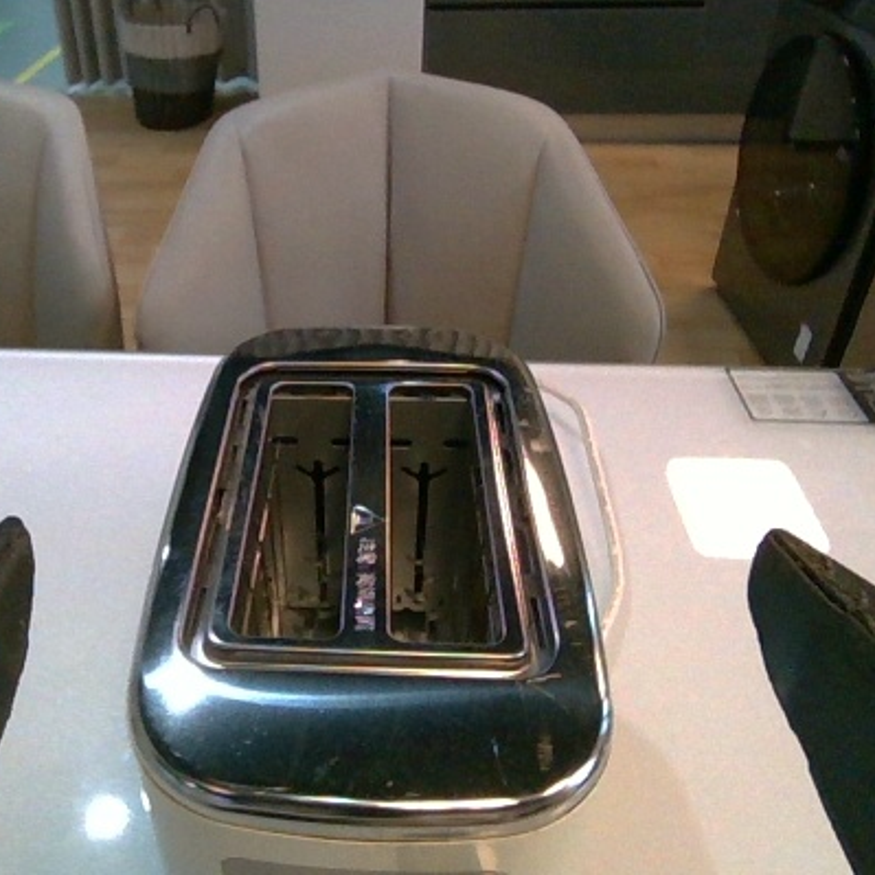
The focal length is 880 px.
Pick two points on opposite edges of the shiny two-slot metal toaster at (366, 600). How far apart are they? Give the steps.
Real size ≈ 15.0 cm
Edge pixels: (148, 603), (594, 598)
Apparent size = √((594 − 148)² + (603 − 598)²) = 446 px
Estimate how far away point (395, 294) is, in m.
0.929
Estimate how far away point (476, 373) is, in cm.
40.0
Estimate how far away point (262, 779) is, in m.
0.243
